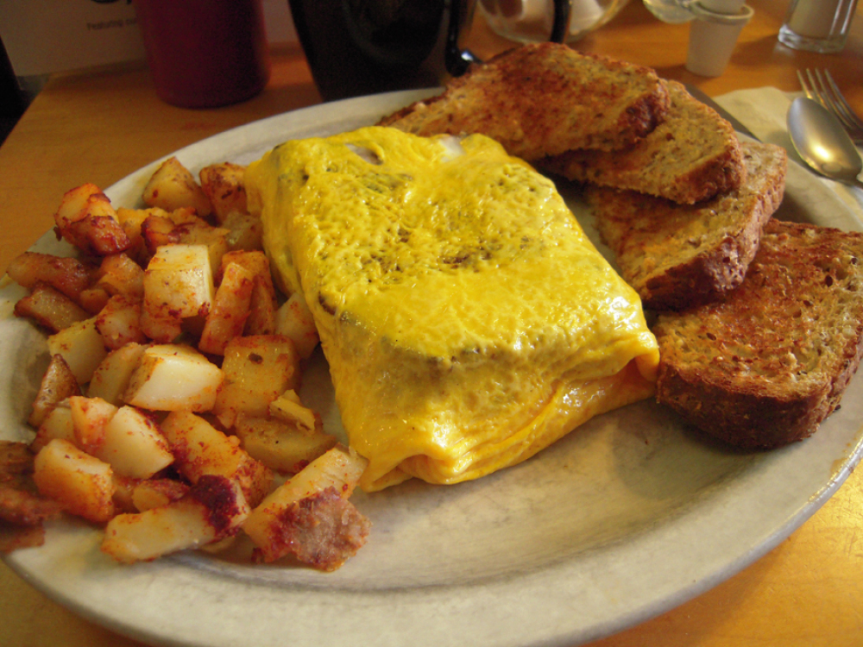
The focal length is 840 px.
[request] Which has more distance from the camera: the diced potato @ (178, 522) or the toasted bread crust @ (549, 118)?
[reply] toasted bread crust
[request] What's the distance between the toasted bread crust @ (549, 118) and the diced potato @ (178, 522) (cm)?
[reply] 21.3
